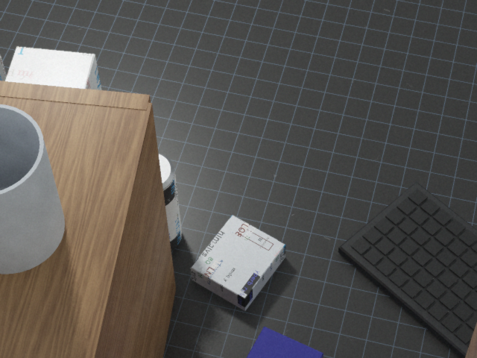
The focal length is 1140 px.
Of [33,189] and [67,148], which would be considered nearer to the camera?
[33,189]

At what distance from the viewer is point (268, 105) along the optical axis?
1412 millimetres

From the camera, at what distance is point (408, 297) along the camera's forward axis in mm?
1239

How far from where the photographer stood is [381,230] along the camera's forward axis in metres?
1.286

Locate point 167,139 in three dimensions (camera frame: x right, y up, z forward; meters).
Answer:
(-0.087, 0.048, 1.385)

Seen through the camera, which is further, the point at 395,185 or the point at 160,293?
the point at 395,185

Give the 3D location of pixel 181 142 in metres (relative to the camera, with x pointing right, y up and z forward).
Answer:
(-0.069, 0.045, 1.383)

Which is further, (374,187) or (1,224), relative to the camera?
(374,187)

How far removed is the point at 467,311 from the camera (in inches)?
48.24

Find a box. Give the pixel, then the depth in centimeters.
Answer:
(238, 262), 125.2 centimeters

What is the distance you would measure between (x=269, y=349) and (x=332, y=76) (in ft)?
1.411

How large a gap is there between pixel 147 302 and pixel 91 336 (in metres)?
0.212

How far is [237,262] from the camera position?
4.108ft

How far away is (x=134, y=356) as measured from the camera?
103.6cm

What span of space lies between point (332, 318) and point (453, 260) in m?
0.151

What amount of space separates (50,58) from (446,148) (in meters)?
0.483

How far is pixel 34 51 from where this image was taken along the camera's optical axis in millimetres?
1251

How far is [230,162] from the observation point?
4.474ft
